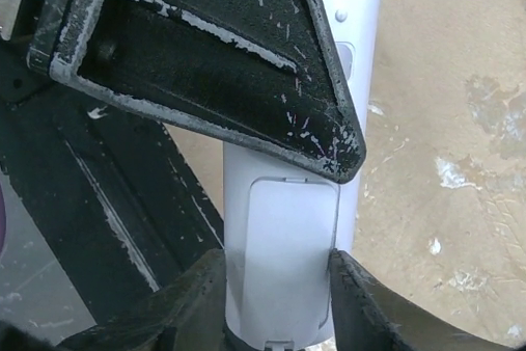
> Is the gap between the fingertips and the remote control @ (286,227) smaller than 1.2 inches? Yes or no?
Yes
